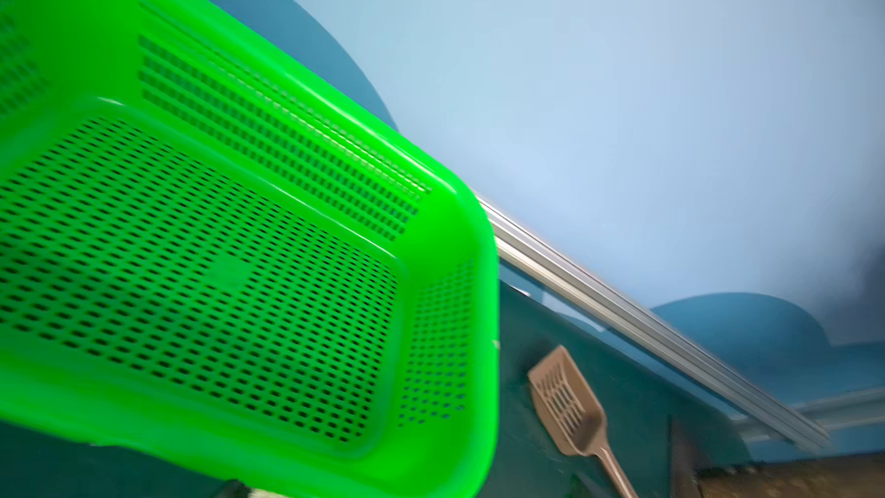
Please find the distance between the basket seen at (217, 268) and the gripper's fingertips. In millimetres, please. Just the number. 213
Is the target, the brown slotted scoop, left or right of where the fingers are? right
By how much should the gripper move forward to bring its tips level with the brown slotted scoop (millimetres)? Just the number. 194
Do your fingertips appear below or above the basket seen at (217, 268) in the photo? below
